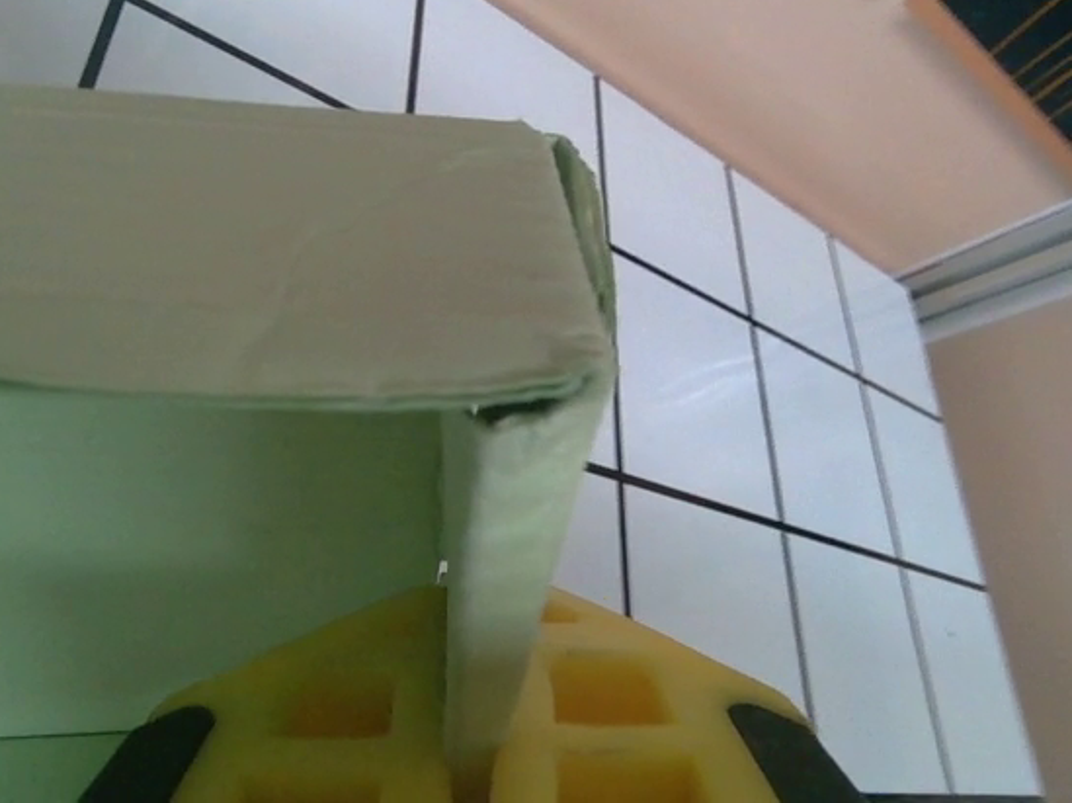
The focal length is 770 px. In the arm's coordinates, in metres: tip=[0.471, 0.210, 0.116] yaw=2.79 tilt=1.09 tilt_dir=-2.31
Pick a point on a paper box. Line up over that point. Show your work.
Paper box: pixel (510, 530)
Going straight down, the gripper lands at: (184, 688)
Error right in the picture ≈ -0.026 m, ignoring height (the point only appears right of the landing spot because of the viewpoint)
Error up in the picture ≈ -0.001 m
Picture right, in the arm's axes = (cos(yaw), sin(yaw)) = (cos(2.79), sin(2.79)) = (-0.939, 0.344)
Picture up, in the arm's axes = (-sin(yaw), cos(yaw)) = (-0.344, -0.939)
Move = error right · picture right + error up · picture up = -0.026 · (-0.939, 0.344) + (-0.001) · (-0.344, -0.939) = (0.025, -0.008) m
New position = tip + move = (0.471, 0.210) + (0.025, -0.008) = (0.496, 0.202) m
Distance to move = √(0.025² + (-0.008)²) = 0.026 m
Already lined up (within 0.02 m)? 0.026 ≥ 0.02, so no
